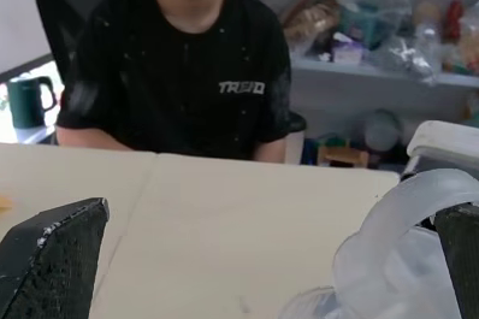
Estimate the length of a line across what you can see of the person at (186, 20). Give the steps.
Real size: about 37.6 cm
Edges: (90, 13), (281, 28)
Apparent size = sqrt((281 - 90)^2 + (28 - 13)^2) = 192 px
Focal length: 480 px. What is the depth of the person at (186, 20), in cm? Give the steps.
Distance = focal length * real size / apparent size = 480 * 37.6 / 192 = 94.0 cm
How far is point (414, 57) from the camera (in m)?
1.44
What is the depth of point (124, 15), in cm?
89.3
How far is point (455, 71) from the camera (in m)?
1.49
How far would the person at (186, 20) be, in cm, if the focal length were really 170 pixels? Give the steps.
Distance = focal length * real size / apparent size = 170 * 37.6 / 192 = 33.3 cm
